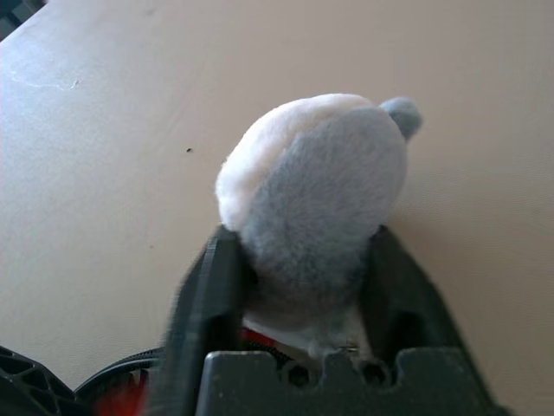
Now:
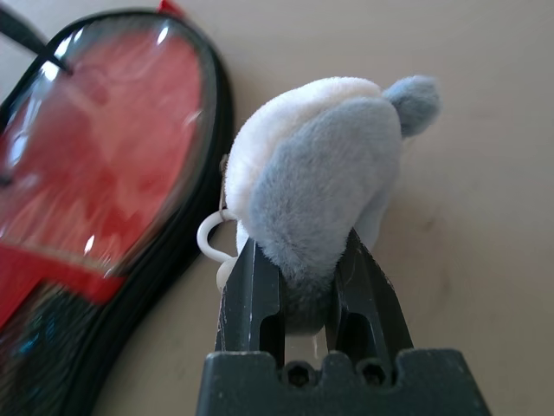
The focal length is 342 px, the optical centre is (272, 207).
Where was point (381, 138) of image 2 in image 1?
moved
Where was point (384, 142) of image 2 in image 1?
moved
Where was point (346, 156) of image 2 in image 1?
moved
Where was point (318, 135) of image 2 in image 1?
moved
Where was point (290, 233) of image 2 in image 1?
moved
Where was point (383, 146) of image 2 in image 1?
moved
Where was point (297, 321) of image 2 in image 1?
on the gripper
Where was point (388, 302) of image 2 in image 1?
on the gripper
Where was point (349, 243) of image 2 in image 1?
on the gripper
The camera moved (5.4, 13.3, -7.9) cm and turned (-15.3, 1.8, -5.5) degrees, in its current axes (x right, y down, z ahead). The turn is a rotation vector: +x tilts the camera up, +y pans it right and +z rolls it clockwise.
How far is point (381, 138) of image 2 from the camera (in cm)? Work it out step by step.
Same point in image 1: it moved, so can't triangulate
Estimated depth ≈ 9.6 cm
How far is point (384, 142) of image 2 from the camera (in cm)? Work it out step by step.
Same point in image 1: it moved, so can't triangulate
Estimated depth ≈ 9.6 cm
